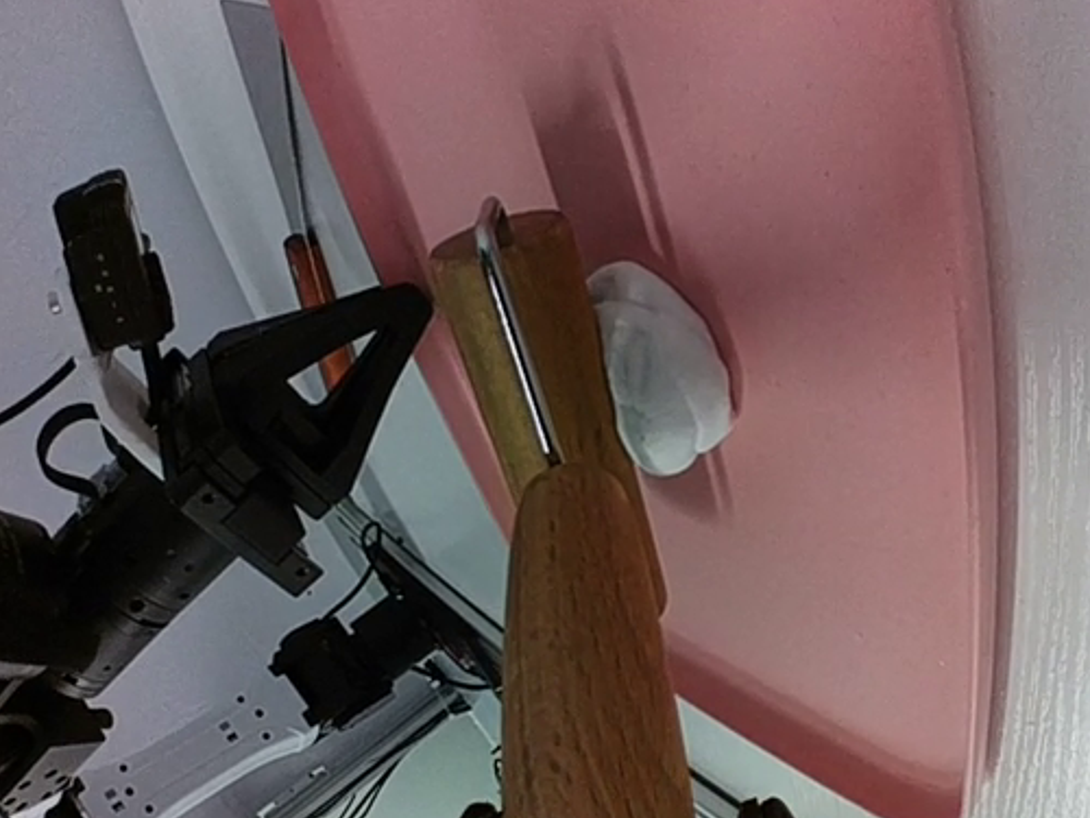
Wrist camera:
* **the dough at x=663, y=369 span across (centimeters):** 2.3
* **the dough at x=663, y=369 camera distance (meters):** 0.153
